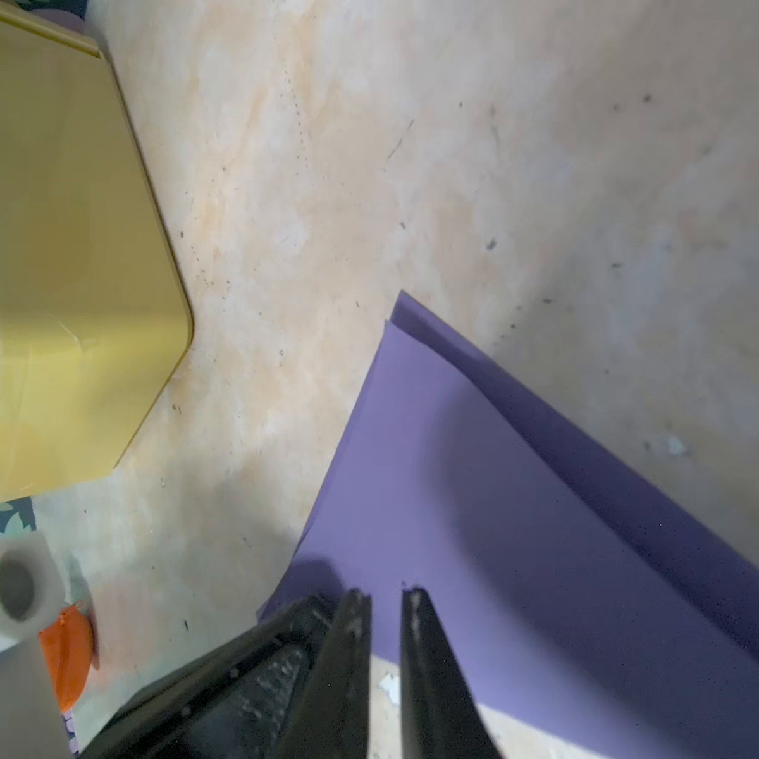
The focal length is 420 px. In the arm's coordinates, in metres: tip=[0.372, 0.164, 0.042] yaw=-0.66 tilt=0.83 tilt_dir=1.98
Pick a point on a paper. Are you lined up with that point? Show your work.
Paper: pixel (534, 525)
Where the gripper would land if lowered straight down: (453, 558)
Gap right in the image ≈ 0.022 m
Gap up in the image ≈ 0.016 m
Image right, in the arm's axes = (cos(yaw), sin(yaw)) = (cos(-0.66), sin(-0.66)) = (0.790, -0.613)
Image up, in the arm's axes = (-sin(yaw), cos(yaw)) = (0.613, 0.790)
Move = gap right × image right + gap up × image up = 0.022 × (0.790, -0.613) + 0.016 × (0.613, 0.790) = (0.027, -0.001) m
Target = tip + move = (0.372, 0.164) + (0.027, -0.001) = (0.399, 0.163) m
Distance to move = √(0.027² + (-0.001)²) = 0.027 m
Lined up (within 0.02 m)? 0.027 ≥ 0.02, so no
